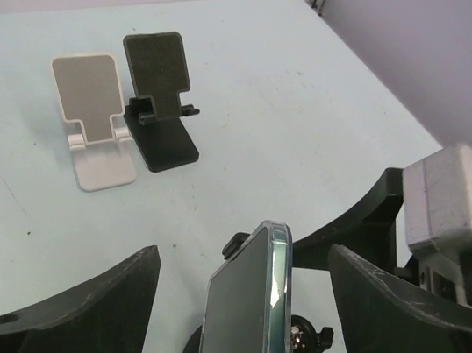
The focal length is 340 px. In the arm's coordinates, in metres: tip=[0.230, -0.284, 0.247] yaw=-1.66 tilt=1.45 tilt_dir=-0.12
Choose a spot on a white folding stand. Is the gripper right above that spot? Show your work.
White folding stand: pixel (88, 81)
Where the gripper would land: (183, 345)
Gap right in the image ≈ -0.133 m
Gap up in the image ≈ 0.235 m
Image right, in the arm's axes = (cos(yaw), sin(yaw)) = (cos(-1.66), sin(-1.66)) = (-0.089, -0.996)
Image up, in the arm's axes = (-sin(yaw), cos(yaw)) = (0.996, -0.089)
Move = gap right × image right + gap up × image up = -0.133 × (-0.089, -0.996) + 0.235 × (0.996, -0.089) = (0.246, 0.112) m
Goal = tip + move = (0.230, -0.284) + (0.246, 0.112) = (0.476, -0.172) m
Length of the move = √(0.246² + 0.112²) = 0.270 m
Lined up (within 0.02 m)? 0.270 ≥ 0.02, so no
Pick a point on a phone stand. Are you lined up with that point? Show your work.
Phone stand: pixel (155, 55)
Where the gripper would land: (183, 345)
Gap right in the image ≈ -0.072 m
Gap up in the image ≈ 0.285 m
Image right, in the arm's axes = (cos(yaw), sin(yaw)) = (cos(-1.66), sin(-1.66)) = (-0.089, -0.996)
Image up, in the arm's axes = (-sin(yaw), cos(yaw)) = (0.996, -0.089)
Move = gap right × image right + gap up × image up = -0.072 × (-0.089, -0.996) + 0.285 × (0.996, -0.089) = (0.290, 0.046) m
Goal = tip + move = (0.230, -0.284) + (0.290, 0.046) = (0.520, -0.238) m
Length of the move = √(0.290² + 0.046²) = 0.294 m
Lined up (within 0.02 m)? 0.294 ≥ 0.02, so no
